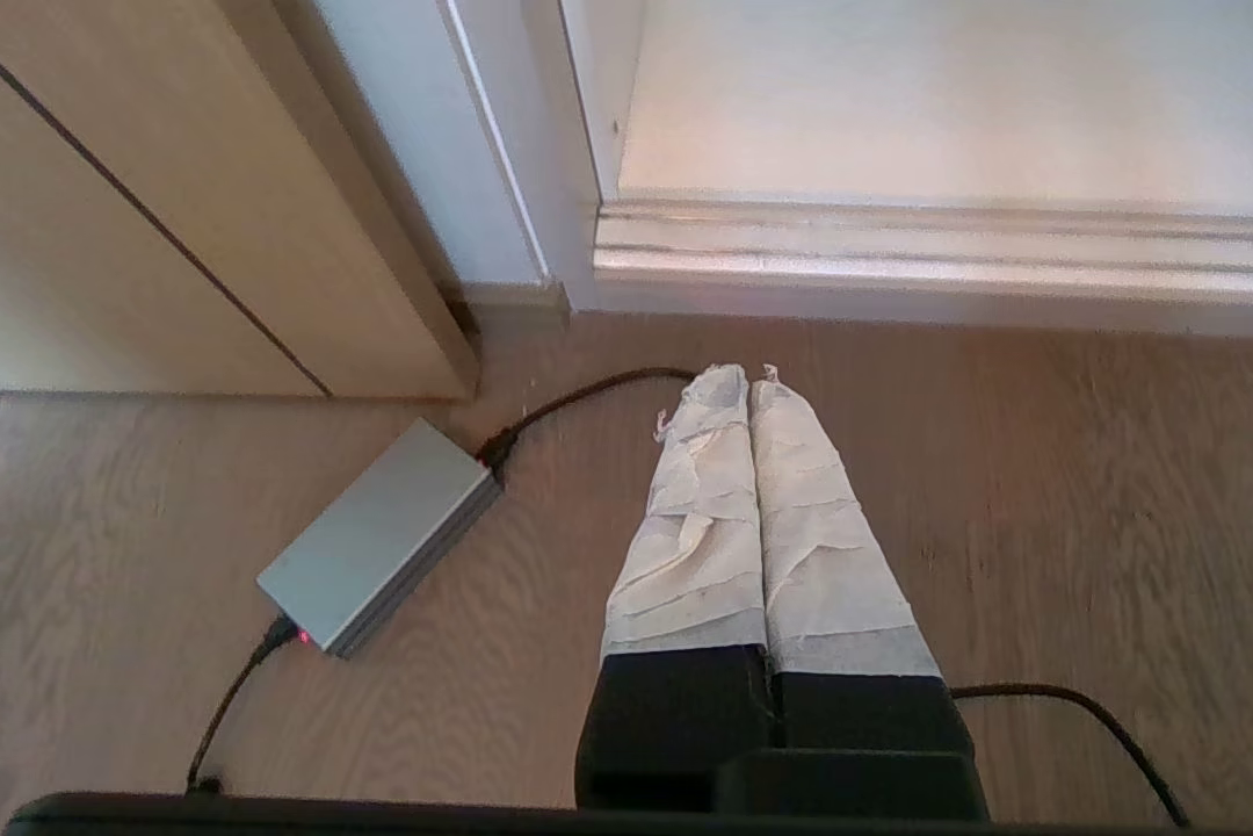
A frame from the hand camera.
**Question:** How wide is the grey power adapter at (356, 561) where the fingers would close on it in cm?
**Answer:** Around 11.0 centimeters, I'd say.

**Question:** So how far away from us is the grey power adapter at (356, 561) in this picture in cm?
**Answer:** It's roughly 69.1 centimeters from the lens.

**Question:** Next: overall length of the grey power adapter at (356, 561). Use cm.
**Answer:** It's 21.3 centimeters long.

